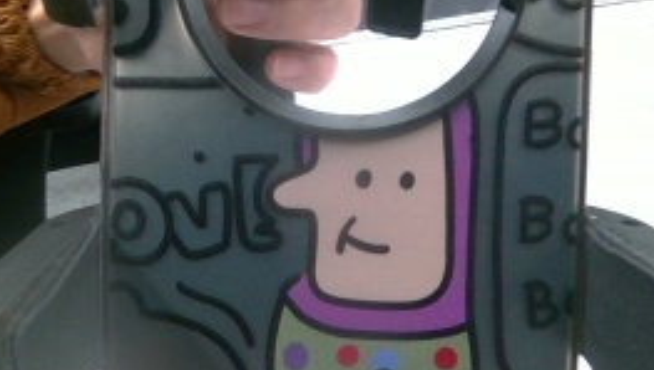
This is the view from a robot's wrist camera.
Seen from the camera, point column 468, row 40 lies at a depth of 11.4 in.
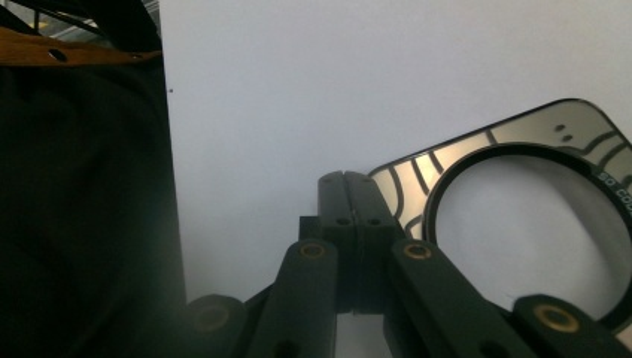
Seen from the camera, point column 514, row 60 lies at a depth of 4.7 in.
